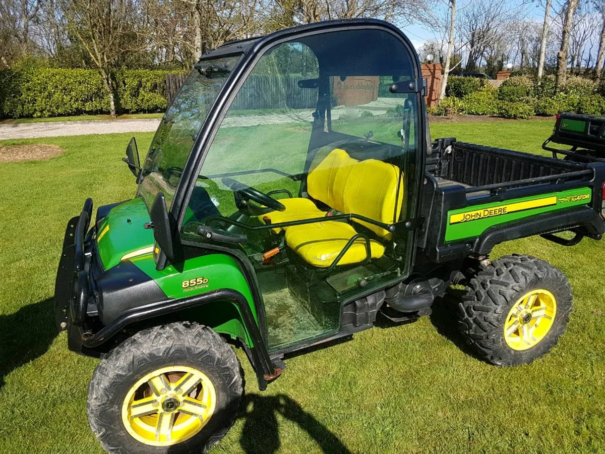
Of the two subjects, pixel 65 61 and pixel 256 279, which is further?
pixel 65 61

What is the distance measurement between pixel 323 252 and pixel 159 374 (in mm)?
1178

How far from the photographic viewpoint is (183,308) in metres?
2.34

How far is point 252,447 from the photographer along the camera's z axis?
2.68 metres

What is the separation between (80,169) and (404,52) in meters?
8.79

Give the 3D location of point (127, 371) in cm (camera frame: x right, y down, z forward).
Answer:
(-86, 71, 228)

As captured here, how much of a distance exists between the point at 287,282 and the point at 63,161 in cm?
898

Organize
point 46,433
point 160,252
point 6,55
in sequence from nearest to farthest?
1. point 160,252
2. point 46,433
3. point 6,55

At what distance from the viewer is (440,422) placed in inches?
111

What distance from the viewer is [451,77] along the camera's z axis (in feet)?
85.3

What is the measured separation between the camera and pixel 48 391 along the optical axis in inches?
123

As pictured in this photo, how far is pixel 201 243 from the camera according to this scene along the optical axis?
7.55 ft

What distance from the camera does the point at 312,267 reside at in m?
2.97

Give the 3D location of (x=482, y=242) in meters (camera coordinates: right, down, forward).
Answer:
(1.14, 0.10, 2.96)

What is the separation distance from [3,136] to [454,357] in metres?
14.4

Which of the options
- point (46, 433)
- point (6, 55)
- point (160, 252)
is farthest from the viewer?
point (6, 55)

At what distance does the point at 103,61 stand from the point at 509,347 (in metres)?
19.0

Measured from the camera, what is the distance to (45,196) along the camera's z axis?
7.72m

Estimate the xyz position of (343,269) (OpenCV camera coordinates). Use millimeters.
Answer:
(265, 272, 3000)

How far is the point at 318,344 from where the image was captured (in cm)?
351

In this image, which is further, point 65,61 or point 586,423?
point 65,61

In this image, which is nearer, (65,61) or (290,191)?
(290,191)

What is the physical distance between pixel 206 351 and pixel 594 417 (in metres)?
2.35
